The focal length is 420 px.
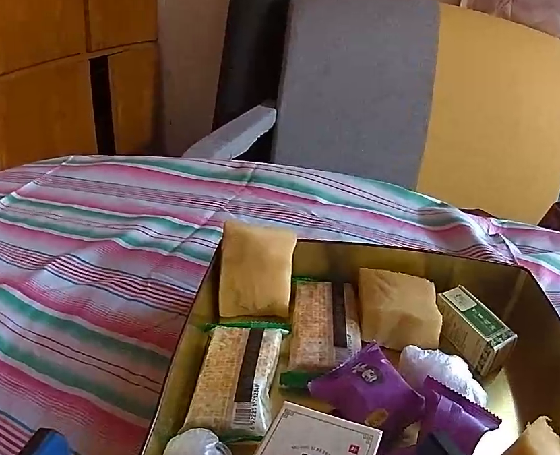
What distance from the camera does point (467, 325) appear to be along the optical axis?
286 mm

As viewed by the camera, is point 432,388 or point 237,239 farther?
point 237,239

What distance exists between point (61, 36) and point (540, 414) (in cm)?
113.6

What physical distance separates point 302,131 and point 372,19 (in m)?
0.354

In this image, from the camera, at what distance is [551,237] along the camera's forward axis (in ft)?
1.777

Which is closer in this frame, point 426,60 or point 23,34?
point 23,34

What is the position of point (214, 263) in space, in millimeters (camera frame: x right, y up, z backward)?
(-48, -26, -301)

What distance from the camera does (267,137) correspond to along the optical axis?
1069 millimetres

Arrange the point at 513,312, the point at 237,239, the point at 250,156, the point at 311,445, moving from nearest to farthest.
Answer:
the point at 311,445
the point at 237,239
the point at 513,312
the point at 250,156

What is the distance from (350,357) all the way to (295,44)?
0.925 meters

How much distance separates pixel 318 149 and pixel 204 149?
38.8cm

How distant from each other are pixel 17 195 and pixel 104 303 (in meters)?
0.326

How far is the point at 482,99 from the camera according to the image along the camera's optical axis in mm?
888

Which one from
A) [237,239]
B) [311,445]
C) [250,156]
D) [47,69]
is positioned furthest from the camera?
[250,156]

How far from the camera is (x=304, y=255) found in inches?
13.36

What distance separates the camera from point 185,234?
432 millimetres

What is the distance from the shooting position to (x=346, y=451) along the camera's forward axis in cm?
16.0

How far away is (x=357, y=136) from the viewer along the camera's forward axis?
1.000 meters

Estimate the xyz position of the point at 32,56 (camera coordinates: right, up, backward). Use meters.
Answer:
(-0.548, 0.428, -0.781)

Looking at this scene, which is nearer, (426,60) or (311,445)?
(311,445)

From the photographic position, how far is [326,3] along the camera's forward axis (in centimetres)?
96.0

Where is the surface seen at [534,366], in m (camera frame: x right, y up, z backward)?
(0.215, -0.102, -0.283)

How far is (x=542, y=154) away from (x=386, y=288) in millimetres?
837
